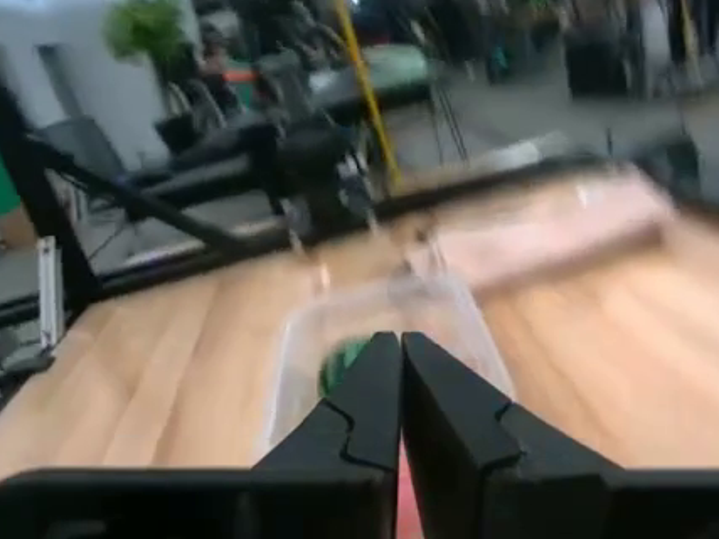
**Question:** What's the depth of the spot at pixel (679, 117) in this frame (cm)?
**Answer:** 386.2 centimetres

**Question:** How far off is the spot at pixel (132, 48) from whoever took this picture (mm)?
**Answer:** 1359 millimetres

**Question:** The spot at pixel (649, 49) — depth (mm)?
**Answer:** 4443 millimetres

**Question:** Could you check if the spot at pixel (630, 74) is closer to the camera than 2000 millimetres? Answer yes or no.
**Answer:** no

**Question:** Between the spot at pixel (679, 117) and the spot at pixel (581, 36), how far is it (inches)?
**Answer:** 48.8 inches

